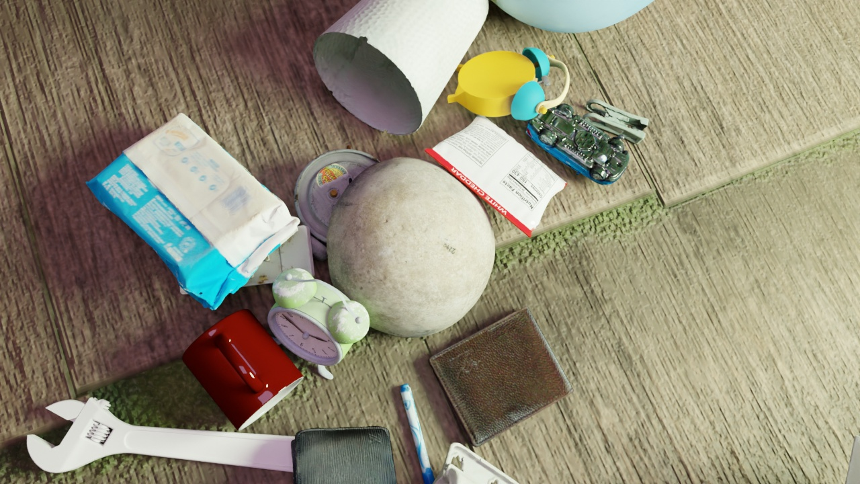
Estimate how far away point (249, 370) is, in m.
0.512
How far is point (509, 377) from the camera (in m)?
0.602
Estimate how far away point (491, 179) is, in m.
0.624
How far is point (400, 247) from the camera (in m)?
0.543
